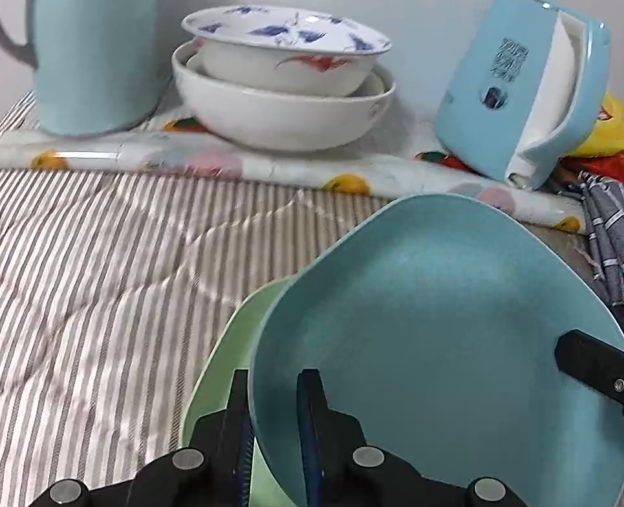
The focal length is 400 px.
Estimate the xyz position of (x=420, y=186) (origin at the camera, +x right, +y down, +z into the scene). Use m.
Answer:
(0.091, -0.056, 0.320)

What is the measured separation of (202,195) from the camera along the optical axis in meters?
0.29

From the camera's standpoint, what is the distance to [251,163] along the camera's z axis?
0.30m

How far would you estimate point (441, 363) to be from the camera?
15.0 cm

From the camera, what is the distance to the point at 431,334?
0.15m

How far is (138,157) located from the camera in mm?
283

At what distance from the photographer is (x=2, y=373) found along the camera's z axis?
0.17 metres

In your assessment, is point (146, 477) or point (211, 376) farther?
point (211, 376)

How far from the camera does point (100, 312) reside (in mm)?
215

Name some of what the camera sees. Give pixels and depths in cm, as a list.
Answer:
- blue plate [436,349]: 15.2 cm
- striped bed cover [34,296]: 21.1 cm
- green plate [216,387]: 17.0 cm

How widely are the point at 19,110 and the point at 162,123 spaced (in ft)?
0.61

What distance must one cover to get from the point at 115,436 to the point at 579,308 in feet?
0.76

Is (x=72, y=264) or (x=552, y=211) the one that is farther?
(x=552, y=211)

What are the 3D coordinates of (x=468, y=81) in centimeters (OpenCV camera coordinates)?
(16.0, -17.4, 35.3)

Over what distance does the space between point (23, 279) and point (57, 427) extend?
0.11m

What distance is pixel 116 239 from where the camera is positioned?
0.828 ft

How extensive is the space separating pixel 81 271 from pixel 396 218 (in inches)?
7.99

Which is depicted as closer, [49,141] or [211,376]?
[211,376]
